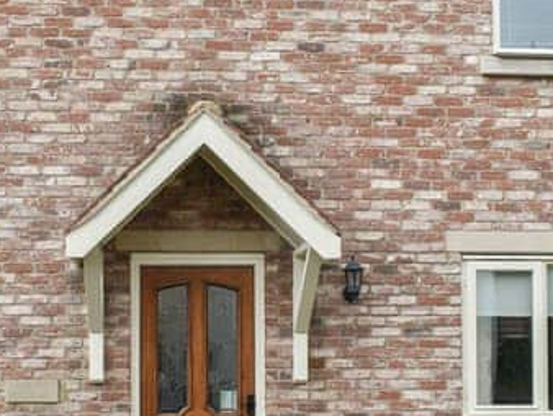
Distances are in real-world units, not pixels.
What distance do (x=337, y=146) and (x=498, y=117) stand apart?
4.61 feet

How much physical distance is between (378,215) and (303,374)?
1.47 m

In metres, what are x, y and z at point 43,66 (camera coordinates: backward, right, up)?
(-8.53, -1.92, 1.16)

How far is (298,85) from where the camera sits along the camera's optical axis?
8.79m

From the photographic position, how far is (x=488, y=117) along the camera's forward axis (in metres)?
8.99

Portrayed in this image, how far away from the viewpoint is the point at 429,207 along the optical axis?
29.0 feet

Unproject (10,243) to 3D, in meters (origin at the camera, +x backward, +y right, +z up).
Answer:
(-8.33, -2.16, -0.28)

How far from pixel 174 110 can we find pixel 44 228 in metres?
1.44

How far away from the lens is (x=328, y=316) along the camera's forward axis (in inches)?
339

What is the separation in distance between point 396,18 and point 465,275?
2.25 metres

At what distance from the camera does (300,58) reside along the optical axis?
8825 millimetres

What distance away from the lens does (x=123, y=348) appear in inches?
330

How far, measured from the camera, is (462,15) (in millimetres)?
9059

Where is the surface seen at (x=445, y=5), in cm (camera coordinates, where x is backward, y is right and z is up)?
(-905, 143, 171)

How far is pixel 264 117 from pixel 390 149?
3.60ft

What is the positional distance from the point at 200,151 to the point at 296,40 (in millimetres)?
1489

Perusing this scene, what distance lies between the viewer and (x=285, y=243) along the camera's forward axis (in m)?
8.64

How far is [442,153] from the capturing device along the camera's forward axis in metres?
8.91
